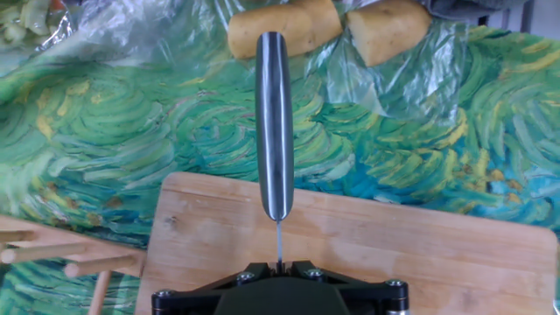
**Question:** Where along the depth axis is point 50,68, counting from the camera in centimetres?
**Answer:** 34.1cm

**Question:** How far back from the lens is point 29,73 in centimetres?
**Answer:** 33.7cm

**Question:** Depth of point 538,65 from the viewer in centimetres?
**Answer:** 37.1cm

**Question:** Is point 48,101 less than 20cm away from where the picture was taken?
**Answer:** No

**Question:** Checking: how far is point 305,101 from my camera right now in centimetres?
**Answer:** 36.5cm

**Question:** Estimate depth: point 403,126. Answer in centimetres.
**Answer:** 36.2cm

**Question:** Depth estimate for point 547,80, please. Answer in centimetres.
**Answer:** 36.9cm

